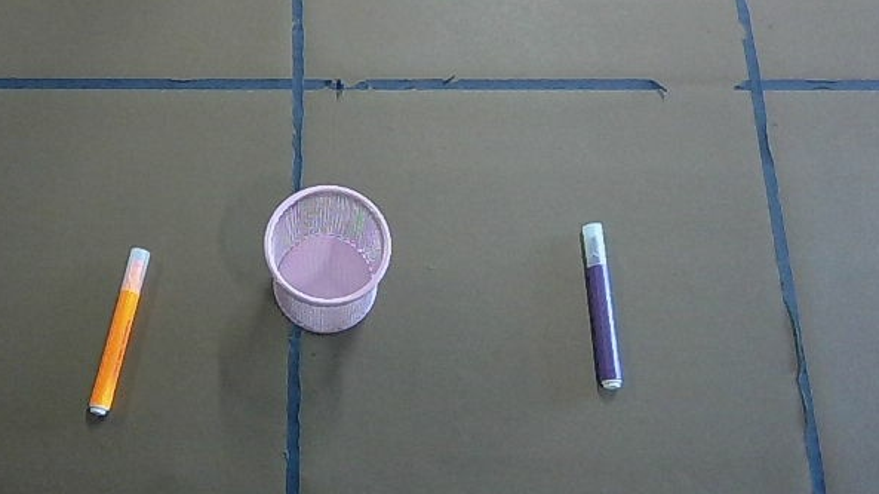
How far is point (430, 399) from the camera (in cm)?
80.1
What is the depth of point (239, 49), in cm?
91.0
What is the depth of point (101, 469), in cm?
78.3
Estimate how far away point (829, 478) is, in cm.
78.7
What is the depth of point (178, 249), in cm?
84.8
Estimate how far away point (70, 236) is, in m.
0.85
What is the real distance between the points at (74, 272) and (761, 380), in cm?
55.1
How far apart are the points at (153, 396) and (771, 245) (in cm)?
51.5
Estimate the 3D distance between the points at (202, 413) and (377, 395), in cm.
13.6
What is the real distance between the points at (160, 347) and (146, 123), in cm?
19.6
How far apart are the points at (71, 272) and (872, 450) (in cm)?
63.8
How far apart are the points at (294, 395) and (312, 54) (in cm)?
30.2
